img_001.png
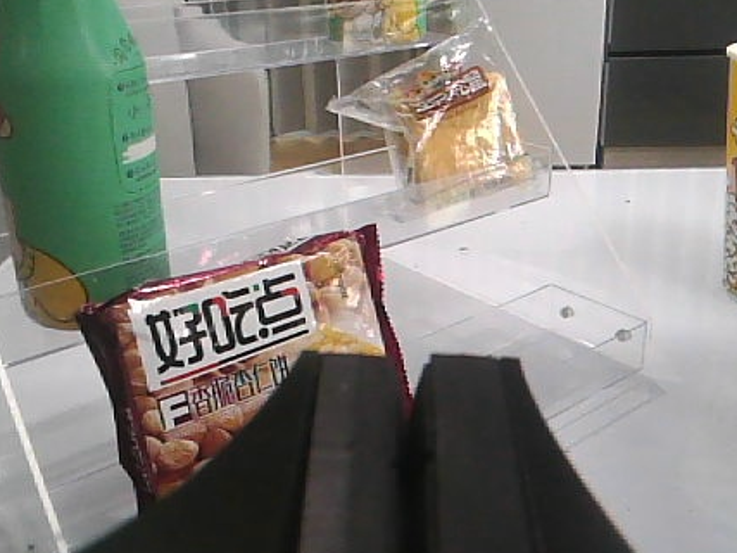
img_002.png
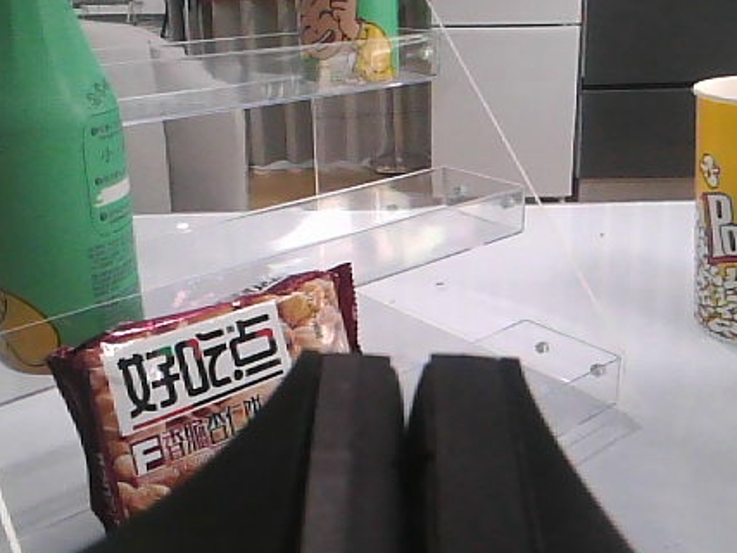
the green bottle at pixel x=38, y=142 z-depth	0.345 m.
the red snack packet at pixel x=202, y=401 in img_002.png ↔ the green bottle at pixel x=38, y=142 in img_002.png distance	0.125 m.
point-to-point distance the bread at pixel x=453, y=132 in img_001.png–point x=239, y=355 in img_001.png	0.200 m.
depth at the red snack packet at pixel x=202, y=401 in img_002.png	0.365 m.
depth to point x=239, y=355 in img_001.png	0.367 m.
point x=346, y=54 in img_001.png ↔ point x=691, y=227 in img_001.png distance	0.397 m.
